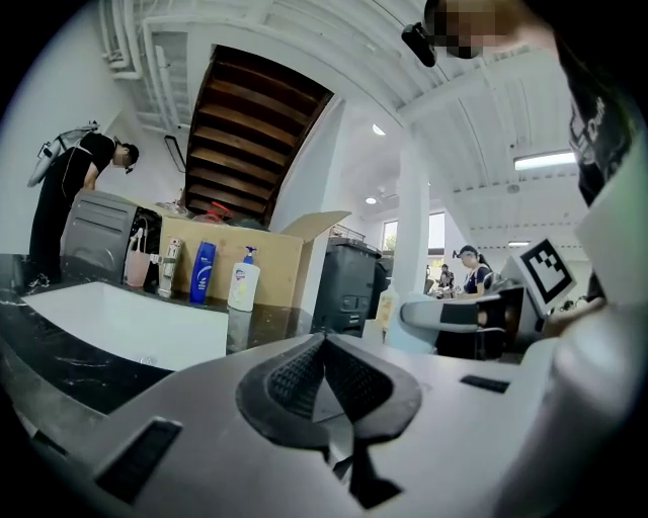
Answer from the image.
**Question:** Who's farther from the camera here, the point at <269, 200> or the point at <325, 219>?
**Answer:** The point at <269, 200>.

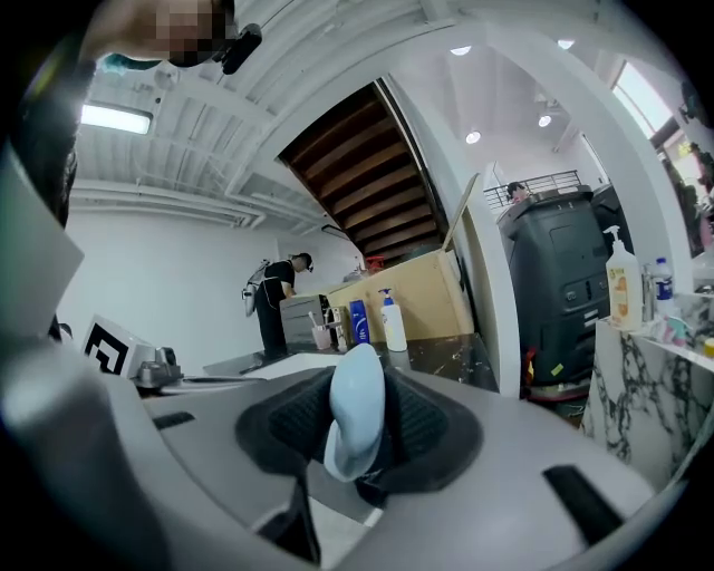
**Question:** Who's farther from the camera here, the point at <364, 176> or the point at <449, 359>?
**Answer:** The point at <364, 176>.

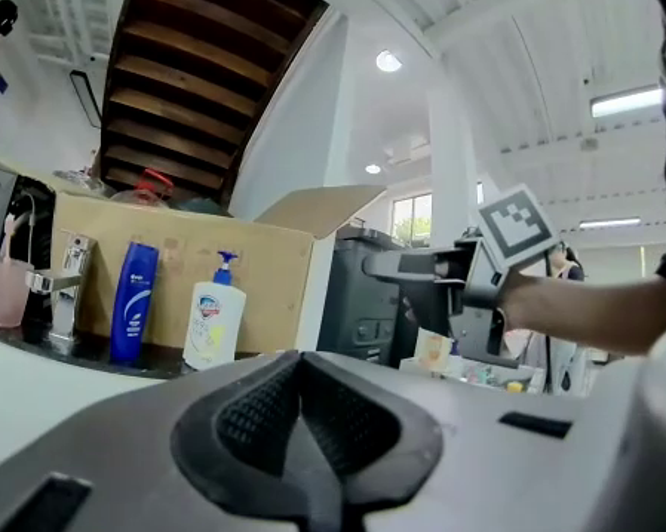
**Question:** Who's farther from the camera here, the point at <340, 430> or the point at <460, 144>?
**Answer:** The point at <460, 144>.

